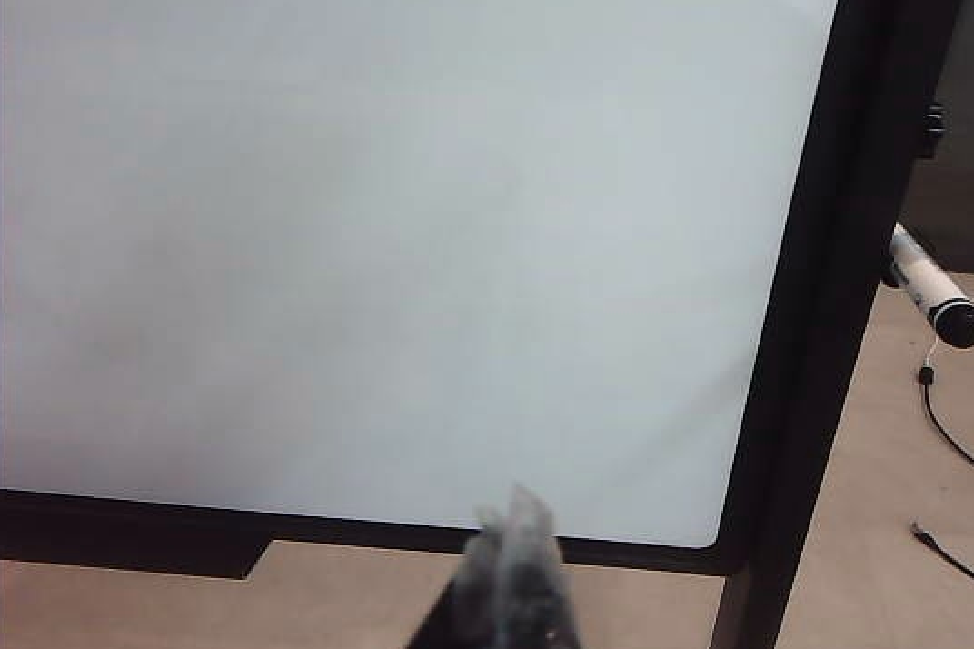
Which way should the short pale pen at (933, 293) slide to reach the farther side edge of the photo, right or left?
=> left
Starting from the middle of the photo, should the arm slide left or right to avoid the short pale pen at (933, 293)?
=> left
